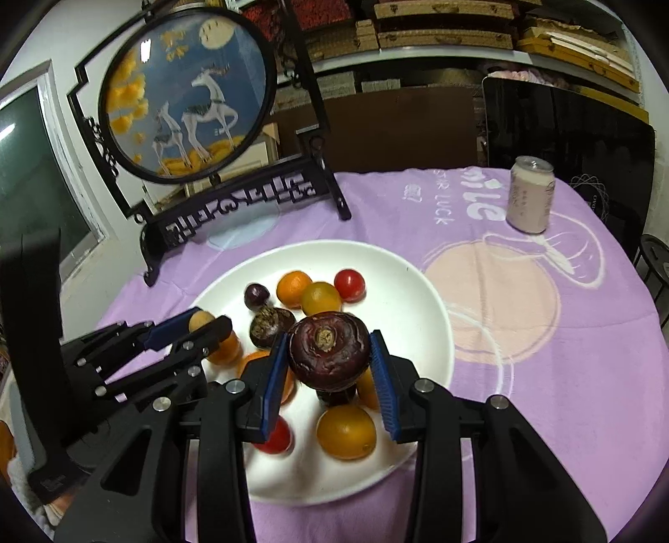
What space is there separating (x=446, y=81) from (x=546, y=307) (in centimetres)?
97.6

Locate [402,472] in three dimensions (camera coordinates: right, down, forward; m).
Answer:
(0.048, 0.134, 0.129)

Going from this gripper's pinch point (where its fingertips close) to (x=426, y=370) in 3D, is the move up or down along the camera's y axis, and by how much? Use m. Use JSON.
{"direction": "down", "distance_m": 0.033}

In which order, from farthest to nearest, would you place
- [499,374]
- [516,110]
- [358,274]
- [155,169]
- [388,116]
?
[388,116], [516,110], [155,169], [358,274], [499,374]

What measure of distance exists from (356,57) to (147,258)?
0.967m

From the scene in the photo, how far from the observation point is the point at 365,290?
9.84 inches

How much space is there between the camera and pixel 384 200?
0.392m

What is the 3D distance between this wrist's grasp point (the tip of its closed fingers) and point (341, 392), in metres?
0.050

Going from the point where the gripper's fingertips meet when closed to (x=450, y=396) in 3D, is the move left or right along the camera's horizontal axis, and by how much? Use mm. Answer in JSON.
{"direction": "right", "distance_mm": 38}

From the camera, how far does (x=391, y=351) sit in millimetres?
197

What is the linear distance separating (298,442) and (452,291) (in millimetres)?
192

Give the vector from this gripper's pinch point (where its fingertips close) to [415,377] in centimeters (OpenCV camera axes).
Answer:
(3.0, 0.2, -4.4)

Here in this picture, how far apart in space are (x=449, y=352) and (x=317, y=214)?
0.315m

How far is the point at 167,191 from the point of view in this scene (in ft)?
3.894

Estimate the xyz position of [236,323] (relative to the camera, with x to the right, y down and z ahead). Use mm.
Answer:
(-101, 55, 260)

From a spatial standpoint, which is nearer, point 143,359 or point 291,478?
point 291,478

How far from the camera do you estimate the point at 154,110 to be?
0.871ft

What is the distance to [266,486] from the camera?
12.8cm

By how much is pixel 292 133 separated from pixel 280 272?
0.926 m

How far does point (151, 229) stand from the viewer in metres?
0.395

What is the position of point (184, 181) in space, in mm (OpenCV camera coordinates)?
(-242, -151, 357)

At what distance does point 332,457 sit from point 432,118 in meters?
1.029

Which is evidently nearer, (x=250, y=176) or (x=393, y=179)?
(x=250, y=176)

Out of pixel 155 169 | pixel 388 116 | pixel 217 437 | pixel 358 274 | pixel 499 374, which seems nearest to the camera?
pixel 217 437

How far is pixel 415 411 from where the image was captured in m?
0.069

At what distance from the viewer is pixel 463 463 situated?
0.119 metres
